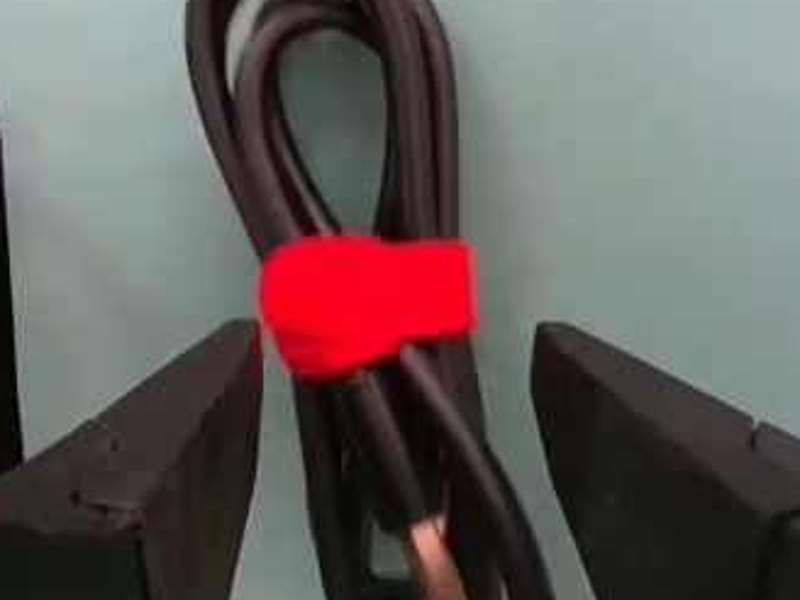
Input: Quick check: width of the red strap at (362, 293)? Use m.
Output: 0.019 metres
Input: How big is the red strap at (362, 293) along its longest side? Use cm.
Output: 3.3 centimetres
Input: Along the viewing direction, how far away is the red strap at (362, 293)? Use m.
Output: 0.120 metres
